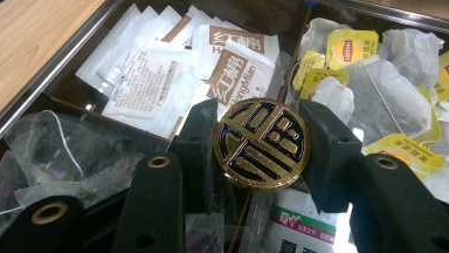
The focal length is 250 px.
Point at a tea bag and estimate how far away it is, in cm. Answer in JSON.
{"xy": [393, 110], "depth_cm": 13.4}
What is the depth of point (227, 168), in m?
0.08
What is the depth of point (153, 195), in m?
0.06
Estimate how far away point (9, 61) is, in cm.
22.4
